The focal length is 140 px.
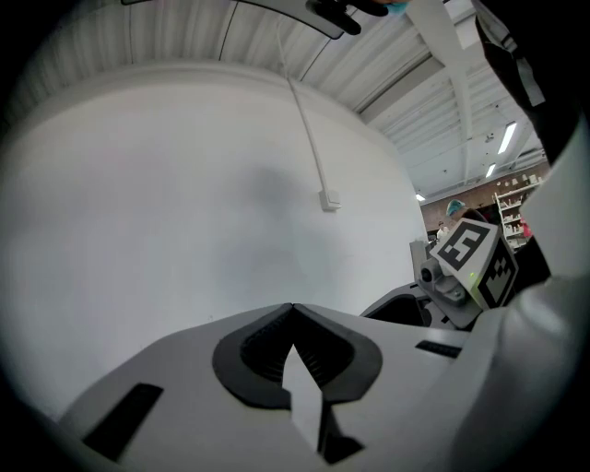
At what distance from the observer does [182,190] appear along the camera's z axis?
0.351 metres

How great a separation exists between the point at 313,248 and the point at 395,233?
0.833 meters

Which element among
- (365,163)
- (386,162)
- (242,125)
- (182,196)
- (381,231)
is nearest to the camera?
(182,196)

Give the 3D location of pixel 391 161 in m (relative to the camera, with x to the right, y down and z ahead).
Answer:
(1.151, -0.878, 1.340)

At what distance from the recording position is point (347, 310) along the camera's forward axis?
1.831 ft

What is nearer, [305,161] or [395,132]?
[305,161]

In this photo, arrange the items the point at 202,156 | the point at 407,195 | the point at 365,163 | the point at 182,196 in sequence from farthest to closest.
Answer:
the point at 407,195
the point at 365,163
the point at 202,156
the point at 182,196

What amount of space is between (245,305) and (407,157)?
3379 mm

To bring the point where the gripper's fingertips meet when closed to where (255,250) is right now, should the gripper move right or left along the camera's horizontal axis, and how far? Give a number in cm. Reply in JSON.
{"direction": "left", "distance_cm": 12.8}

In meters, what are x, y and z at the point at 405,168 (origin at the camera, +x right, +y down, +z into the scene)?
(1.713, -1.043, 1.690)

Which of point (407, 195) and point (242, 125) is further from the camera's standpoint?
point (407, 195)

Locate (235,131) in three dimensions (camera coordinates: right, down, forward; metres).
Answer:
(-0.241, -0.430, 0.469)

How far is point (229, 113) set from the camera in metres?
0.470

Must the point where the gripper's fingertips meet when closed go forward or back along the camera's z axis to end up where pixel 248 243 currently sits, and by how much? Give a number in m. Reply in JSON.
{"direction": "forward", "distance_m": 0.310}

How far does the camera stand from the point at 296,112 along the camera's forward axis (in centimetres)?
67.8

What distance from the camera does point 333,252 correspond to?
57.7 cm

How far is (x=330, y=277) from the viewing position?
0.545 m

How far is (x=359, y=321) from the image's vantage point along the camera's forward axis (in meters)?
0.076

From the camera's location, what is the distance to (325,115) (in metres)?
0.833

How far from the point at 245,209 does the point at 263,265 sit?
18.8cm

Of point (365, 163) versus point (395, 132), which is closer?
point (365, 163)

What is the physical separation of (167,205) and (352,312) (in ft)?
2.709

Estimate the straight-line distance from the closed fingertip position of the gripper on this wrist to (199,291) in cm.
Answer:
36.2

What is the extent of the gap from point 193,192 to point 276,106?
2.219 feet

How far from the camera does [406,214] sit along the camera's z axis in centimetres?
118.1

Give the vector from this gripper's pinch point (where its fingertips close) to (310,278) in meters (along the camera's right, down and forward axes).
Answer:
(0.051, 0.107, 0.389)

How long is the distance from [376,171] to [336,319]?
1.274 meters
